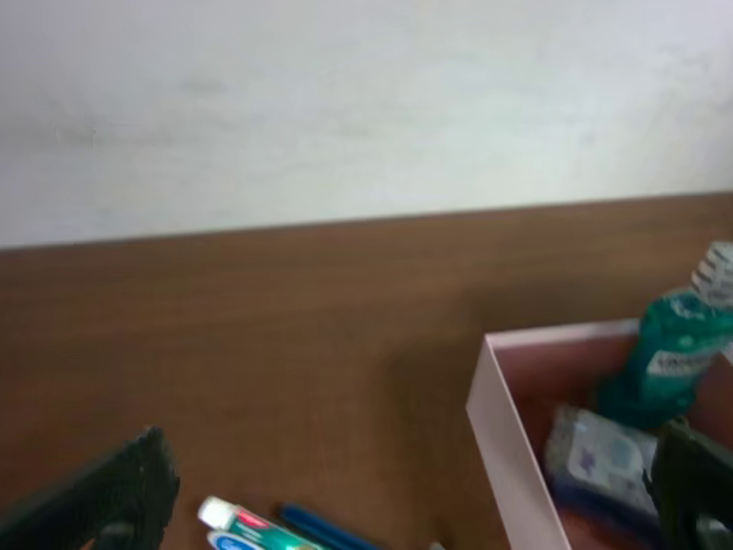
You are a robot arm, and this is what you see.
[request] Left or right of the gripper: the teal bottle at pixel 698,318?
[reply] Right, no doubt.
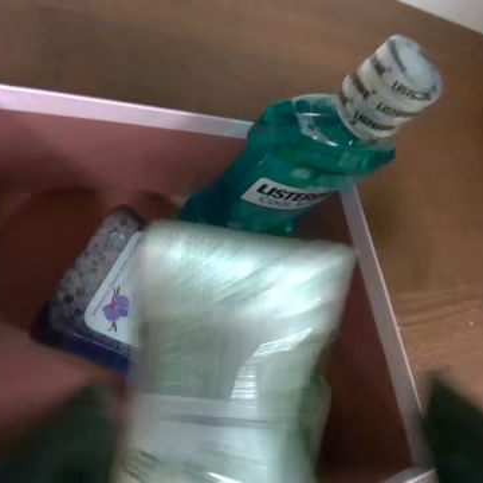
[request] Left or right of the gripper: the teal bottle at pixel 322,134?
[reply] Right, no doubt.
